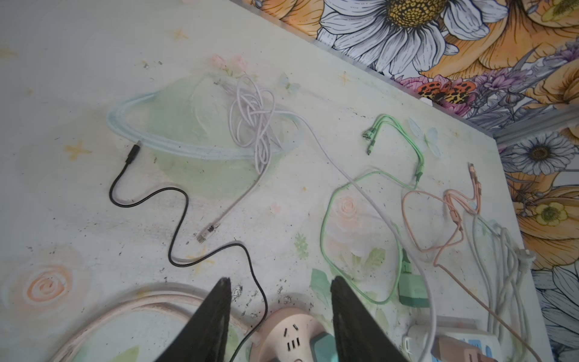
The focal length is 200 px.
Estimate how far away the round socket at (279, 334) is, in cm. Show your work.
Physical size ≈ 7.7 cm
Endpoints: (254, 334), (318, 334)
Size in the image = 318 - 254 = 64 px
Distance = focal length * physical size / size in the image = 200 * 7.7 / 64 = 24.1 cm
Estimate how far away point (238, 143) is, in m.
0.308
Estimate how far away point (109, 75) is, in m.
0.270
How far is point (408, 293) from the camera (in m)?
0.328
